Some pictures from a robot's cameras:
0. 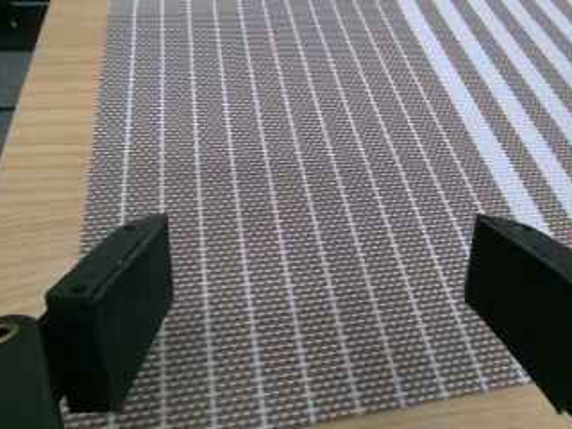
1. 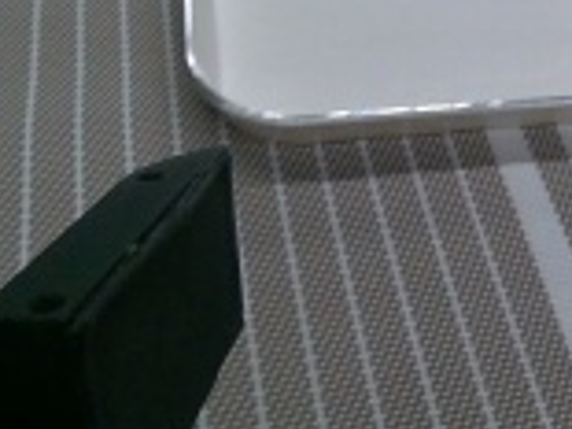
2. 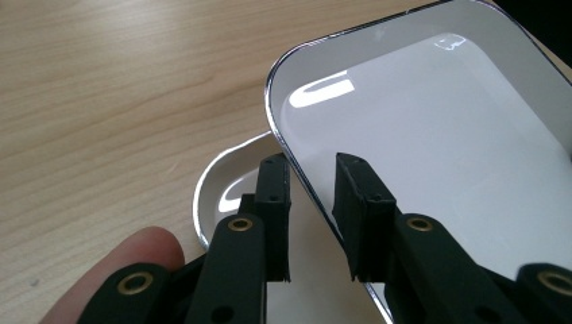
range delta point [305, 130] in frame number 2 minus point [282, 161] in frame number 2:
1.9 inches
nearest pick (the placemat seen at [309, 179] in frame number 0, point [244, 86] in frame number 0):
the placemat seen at [309, 179] in frame number 0
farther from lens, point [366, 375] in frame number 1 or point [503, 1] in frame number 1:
point [503, 1] in frame number 1
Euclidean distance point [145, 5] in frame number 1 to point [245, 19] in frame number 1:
1.3 inches
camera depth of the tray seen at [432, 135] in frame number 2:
6.4 inches
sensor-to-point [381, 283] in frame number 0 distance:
4.9 inches
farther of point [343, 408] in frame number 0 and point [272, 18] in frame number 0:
point [272, 18] in frame number 0
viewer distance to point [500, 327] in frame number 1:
7.8 inches
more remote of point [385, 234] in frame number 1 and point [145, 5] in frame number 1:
point [145, 5] in frame number 1
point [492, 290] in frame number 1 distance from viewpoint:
8.1 inches
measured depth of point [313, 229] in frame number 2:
5.8 inches
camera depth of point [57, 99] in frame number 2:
6.0 inches
